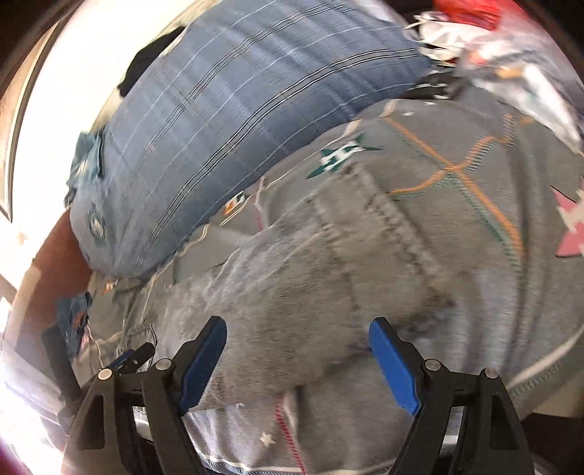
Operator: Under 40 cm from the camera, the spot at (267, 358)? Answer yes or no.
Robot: yes
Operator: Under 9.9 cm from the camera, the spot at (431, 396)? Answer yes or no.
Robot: yes
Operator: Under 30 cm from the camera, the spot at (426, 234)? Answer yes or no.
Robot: yes
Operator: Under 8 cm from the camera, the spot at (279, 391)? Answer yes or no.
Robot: no
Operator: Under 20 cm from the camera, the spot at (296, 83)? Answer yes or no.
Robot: no
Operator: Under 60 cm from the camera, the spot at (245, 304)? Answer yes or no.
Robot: yes
